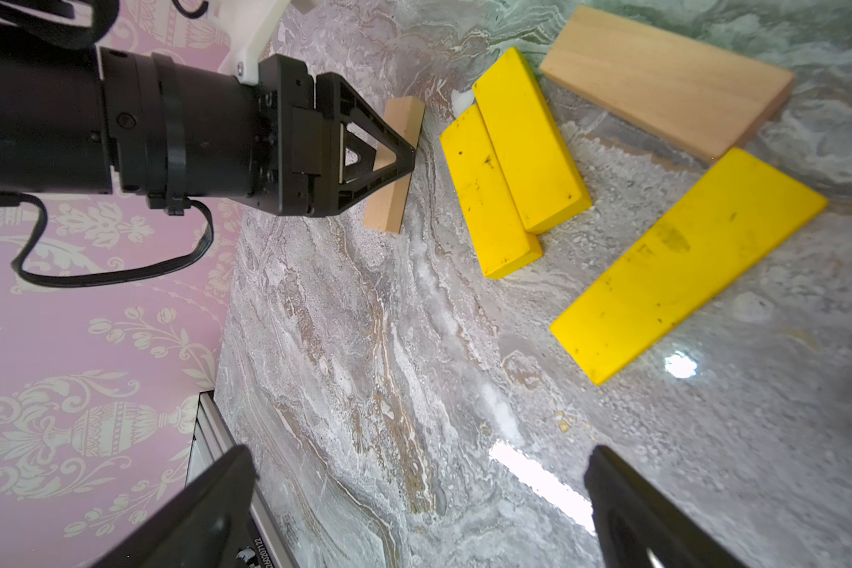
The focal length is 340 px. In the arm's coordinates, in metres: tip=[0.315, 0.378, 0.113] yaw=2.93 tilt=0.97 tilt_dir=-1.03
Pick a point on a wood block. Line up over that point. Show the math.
Wood block: at (699, 94)
Going straight down, the gripper lands at: (564, 414)
Error right in the image ≈ 0.065 m
Error up in the image ≈ 0.114 m
Image right, in the arm's axes = (cos(yaw), sin(yaw)) = (cos(2.93), sin(2.93)) = (-0.978, 0.210)
Image up, in the arm's axes = (-sin(yaw), cos(yaw)) = (-0.210, -0.978)
Move = error right × image right + error up × image up = 0.065 × (-0.978, 0.210) + 0.114 × (-0.210, -0.978) = (-0.088, -0.098) m
Target = tip + move = (0.315, 0.378) + (-0.088, -0.098) = (0.227, 0.280) m
Distance to move = √((-0.088)² + (-0.098)²) = 0.132 m
Lined up before moving (within 0.02 m)? 0.132 ≥ 0.02, so no
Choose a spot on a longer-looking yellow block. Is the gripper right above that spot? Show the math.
Longer-looking yellow block: at (743, 209)
Going straight down, the gripper lands at: (564, 414)
Error right in the image ≈ 0.072 m
Error up in the image ≈ 0.072 m
Image right, in the arm's axes = (cos(yaw), sin(yaw)) = (cos(2.93), sin(2.93)) = (-0.978, 0.210)
Image up, in the arm's axes = (-sin(yaw), cos(yaw)) = (-0.210, -0.978)
Move = error right × image right + error up × image up = 0.072 × (-0.978, 0.210) + 0.072 × (-0.210, -0.978) = (-0.086, -0.055) m
Target = tip + move = (0.315, 0.378) + (-0.086, -0.055) = (0.229, 0.323) m
Distance to move = √((-0.086)² + (-0.055)²) = 0.102 m
Lined up (within 0.02 m)? 0.102 ≥ 0.02, so no
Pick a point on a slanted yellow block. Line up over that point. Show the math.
Slanted yellow block: at (505, 245)
Going straight down, the gripper lands at: (564, 414)
Error right in the image ≈ -0.017 m
Error up in the image ≈ 0.076 m
Image right, in the arm's axes = (cos(yaw), sin(yaw)) = (cos(2.93), sin(2.93)) = (-0.978, 0.210)
Image up, in the arm's axes = (-sin(yaw), cos(yaw)) = (-0.210, -0.978)
Move = error right × image right + error up × image up = -0.017 × (-0.978, 0.210) + 0.076 × (-0.210, -0.978) = (0.001, -0.078) m
Target = tip + move = (0.315, 0.378) + (0.001, -0.078) = (0.316, 0.300) m
Distance to move = √(0.001² + (-0.078)²) = 0.078 m
Lined up before moving (within 0.02 m)? 0.078 ≥ 0.02, so no
